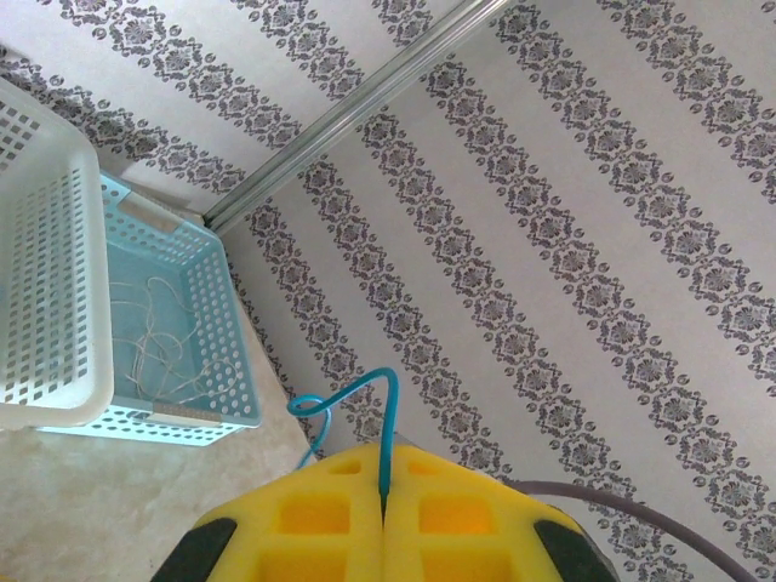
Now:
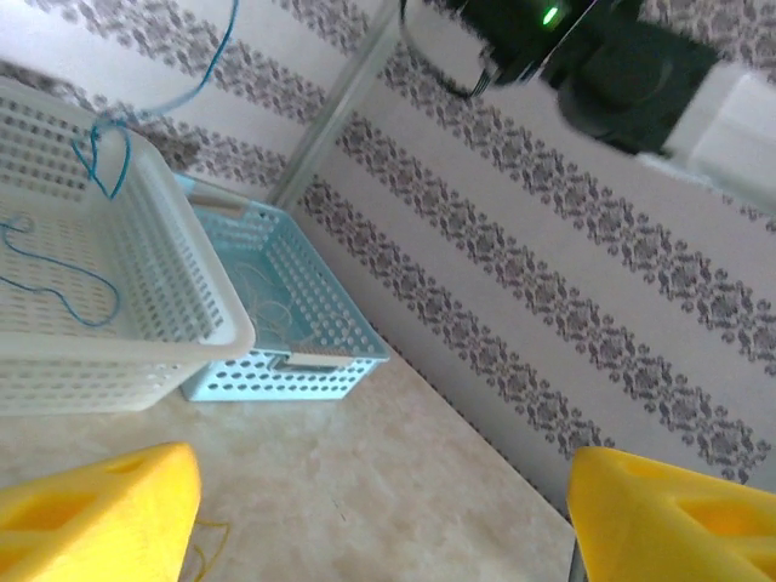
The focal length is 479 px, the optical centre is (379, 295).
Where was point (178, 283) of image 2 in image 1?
[62, 311]
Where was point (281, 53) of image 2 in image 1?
[266, 84]
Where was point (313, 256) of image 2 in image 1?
[228, 294]
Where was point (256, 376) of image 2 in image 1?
[114, 420]
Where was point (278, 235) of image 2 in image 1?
[203, 259]
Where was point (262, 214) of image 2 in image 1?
[193, 234]
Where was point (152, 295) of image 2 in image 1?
[32, 312]
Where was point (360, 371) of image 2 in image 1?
[229, 429]
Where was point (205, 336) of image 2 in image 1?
[65, 381]
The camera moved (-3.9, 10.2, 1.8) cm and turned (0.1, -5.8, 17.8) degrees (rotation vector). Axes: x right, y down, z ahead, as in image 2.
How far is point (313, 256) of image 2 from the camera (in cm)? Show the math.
Match in image 1: (228, 294)
Lens distortion: small
Corrected for the turn = (228, 294) rotated by (-0.1, 5.8, -17.8) degrees = (286, 333)
Disparity in y = 333 - 256 = 77 px
Pixels from centre = 333 - 295 = 38 px
Depth = (focal length * move down - pixels from centre * move ahead) / disparity = (479 * 10.2 - 38 * 1.8) / 77 = (4885.8 - 68.4) / 77 = 4817.4 / 77 = 62.6 cm
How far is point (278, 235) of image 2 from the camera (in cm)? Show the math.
Match in image 1: (203, 259)
Lens distortion: small
Corrected for the turn = (203, 259) rotated by (-0.1, 5.8, -17.8) degrees = (253, 307)
Disparity in y = 307 - 235 = 72 px
Pixels from centre = 307 - 295 = 12 px
Depth = (focal length * move down - pixels from centre * move ahead) / disparity = (479 * 10.2 - 12 * 1.8) / 72 = (4885.8 - 21.6) / 72 = 4864.2 / 72 = 67.6 cm
